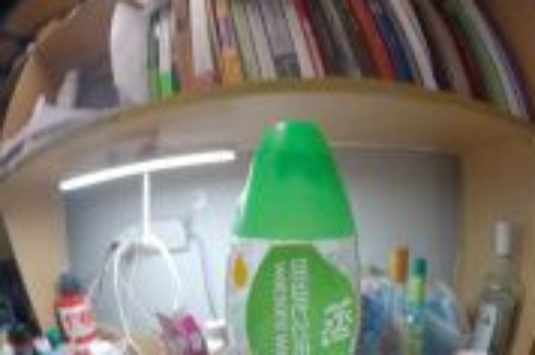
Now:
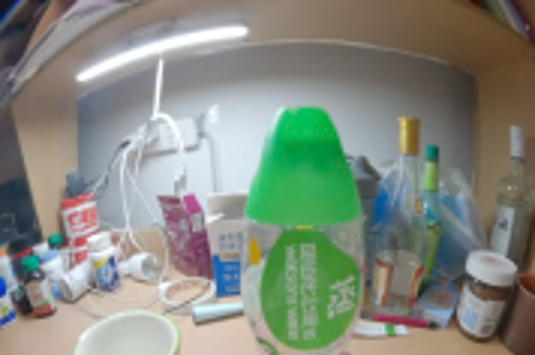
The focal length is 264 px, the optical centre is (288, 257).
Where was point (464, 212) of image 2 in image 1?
[449, 314]
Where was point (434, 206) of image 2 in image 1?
[420, 313]
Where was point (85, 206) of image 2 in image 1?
[81, 307]
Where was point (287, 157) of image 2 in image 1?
moved
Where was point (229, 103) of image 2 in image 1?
[217, 205]
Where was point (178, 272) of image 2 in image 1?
out of view
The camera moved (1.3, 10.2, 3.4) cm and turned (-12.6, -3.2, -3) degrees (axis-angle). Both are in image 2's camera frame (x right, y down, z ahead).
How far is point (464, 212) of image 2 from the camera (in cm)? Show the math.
Match in image 1: (449, 314)
Lens distortion: too large to triangulate
Estimated depth ≈ 35.4 cm
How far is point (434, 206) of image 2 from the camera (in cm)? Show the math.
Match in image 1: (420, 313)
Lens distortion: too large to triangulate
Estimated depth ≈ 35.9 cm
